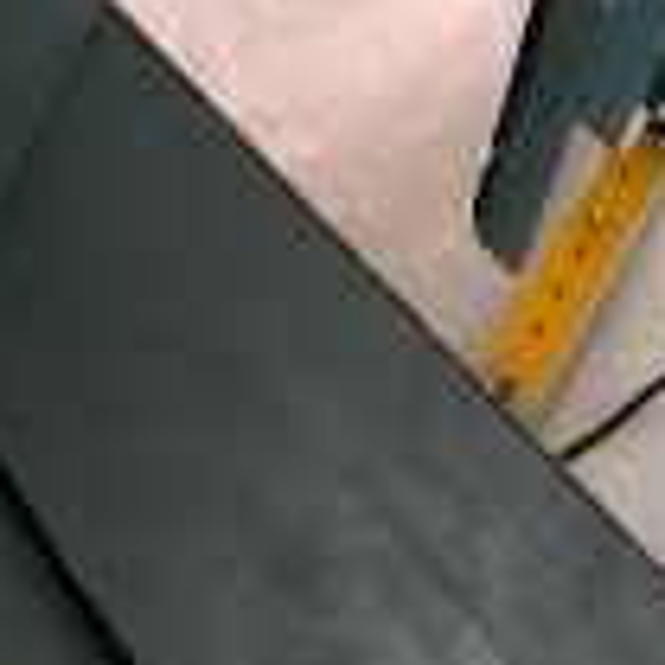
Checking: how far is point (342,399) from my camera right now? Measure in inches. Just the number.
20.1
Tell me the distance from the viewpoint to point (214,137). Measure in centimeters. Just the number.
58.1
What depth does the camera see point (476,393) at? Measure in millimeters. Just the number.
522
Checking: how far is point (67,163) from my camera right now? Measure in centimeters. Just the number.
56.1
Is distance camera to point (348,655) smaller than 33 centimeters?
No
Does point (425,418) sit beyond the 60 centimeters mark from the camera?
No
